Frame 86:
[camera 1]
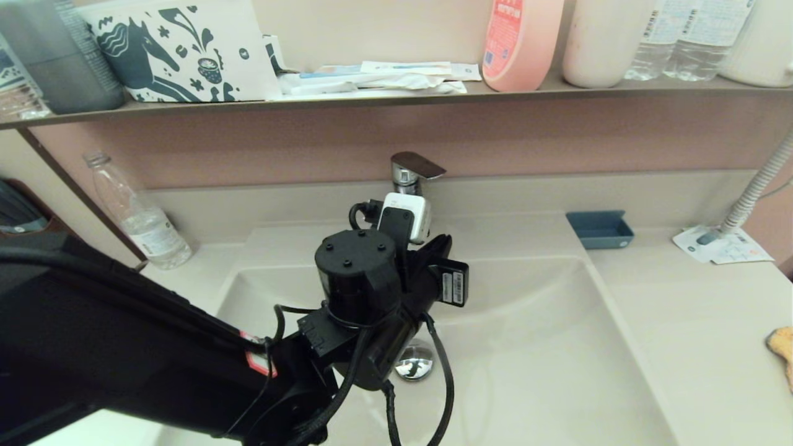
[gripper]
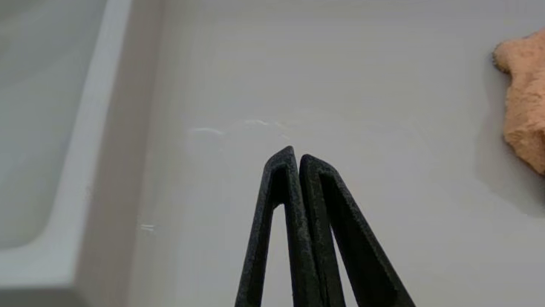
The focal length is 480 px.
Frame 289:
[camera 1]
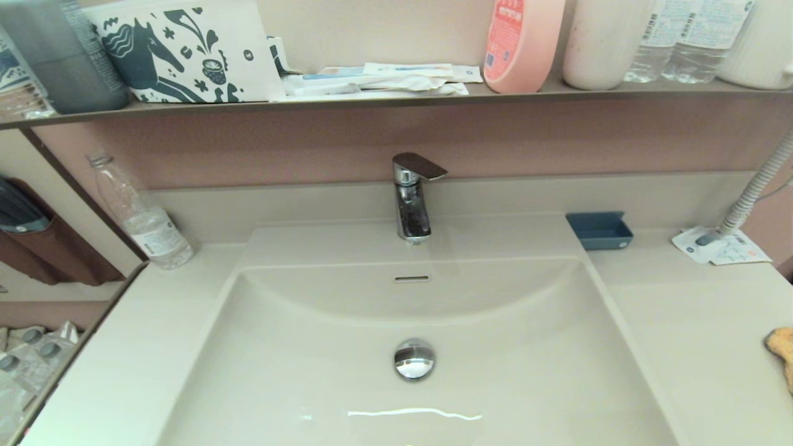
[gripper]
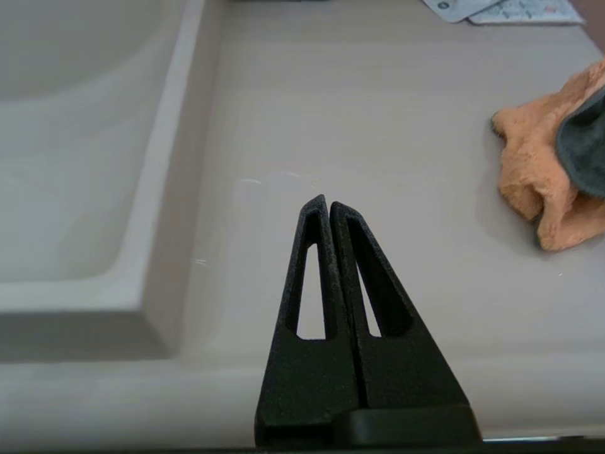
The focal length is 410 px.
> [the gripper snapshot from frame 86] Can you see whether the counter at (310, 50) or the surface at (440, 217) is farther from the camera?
the counter at (310, 50)
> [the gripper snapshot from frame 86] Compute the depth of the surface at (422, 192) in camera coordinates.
0.263 m
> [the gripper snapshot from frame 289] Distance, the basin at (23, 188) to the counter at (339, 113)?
0.269 m
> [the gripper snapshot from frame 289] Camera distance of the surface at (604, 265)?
0.254 m
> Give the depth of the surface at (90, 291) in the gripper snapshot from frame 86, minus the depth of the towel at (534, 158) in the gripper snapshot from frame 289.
-0.068 m
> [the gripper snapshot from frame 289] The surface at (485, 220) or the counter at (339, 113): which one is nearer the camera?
the surface at (485, 220)
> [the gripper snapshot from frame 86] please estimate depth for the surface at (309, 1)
0.366 m
